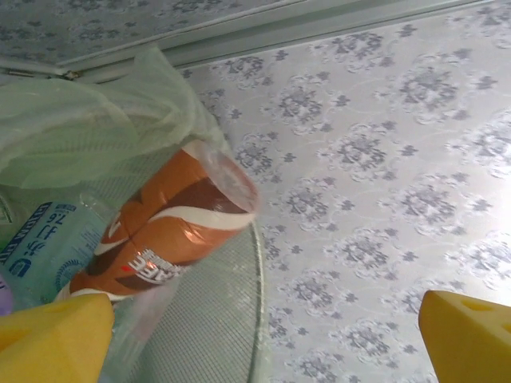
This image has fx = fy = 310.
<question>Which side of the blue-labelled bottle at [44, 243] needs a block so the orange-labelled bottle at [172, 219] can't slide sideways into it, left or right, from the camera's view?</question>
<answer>right</answer>
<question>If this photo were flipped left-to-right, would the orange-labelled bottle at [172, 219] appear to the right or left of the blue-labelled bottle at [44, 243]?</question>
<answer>left</answer>
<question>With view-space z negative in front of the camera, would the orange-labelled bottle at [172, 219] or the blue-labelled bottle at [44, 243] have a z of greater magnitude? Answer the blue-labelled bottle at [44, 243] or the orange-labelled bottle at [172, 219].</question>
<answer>the blue-labelled bottle</answer>
